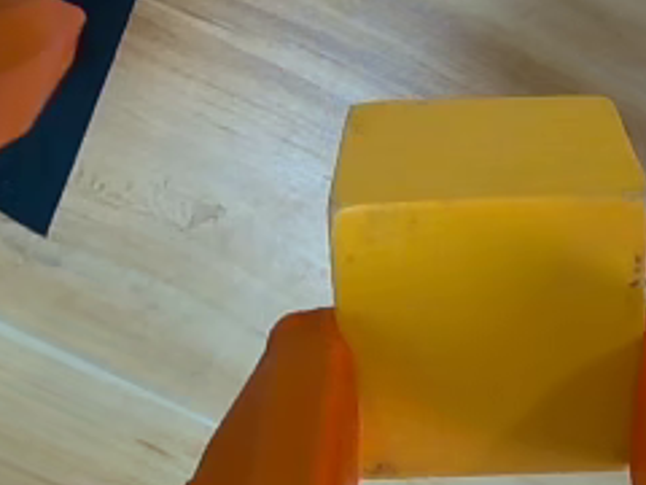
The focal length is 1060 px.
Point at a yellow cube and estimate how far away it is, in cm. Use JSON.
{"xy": [488, 219], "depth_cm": 12.6}
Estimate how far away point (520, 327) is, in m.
0.13
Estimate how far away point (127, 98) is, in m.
0.26
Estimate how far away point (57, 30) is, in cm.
21.6
